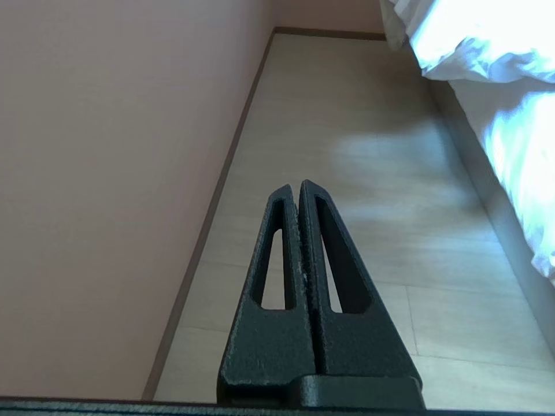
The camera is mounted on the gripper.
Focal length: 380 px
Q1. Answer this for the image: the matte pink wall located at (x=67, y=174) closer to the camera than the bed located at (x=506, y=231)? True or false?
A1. True

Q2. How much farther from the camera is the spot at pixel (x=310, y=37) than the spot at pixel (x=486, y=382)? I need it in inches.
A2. Around 61.3 inches deeper.

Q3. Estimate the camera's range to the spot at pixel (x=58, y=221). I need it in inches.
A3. Somewhere near 16.6 inches.

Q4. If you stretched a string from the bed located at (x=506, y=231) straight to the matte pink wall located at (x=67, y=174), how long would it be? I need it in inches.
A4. Looks like 43.5 inches.

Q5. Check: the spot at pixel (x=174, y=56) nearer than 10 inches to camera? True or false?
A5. False

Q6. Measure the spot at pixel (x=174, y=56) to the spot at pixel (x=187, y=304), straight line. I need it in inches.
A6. 22.5 inches

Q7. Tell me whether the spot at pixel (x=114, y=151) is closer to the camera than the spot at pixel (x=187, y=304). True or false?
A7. True

